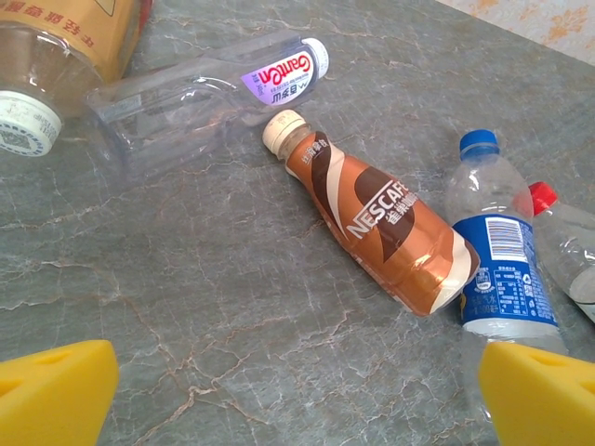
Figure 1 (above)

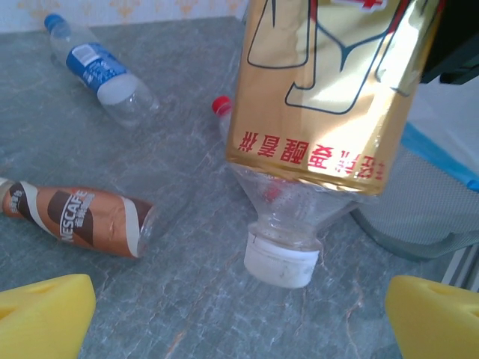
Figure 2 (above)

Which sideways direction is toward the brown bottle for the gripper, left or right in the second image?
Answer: left
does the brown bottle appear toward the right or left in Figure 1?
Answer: right
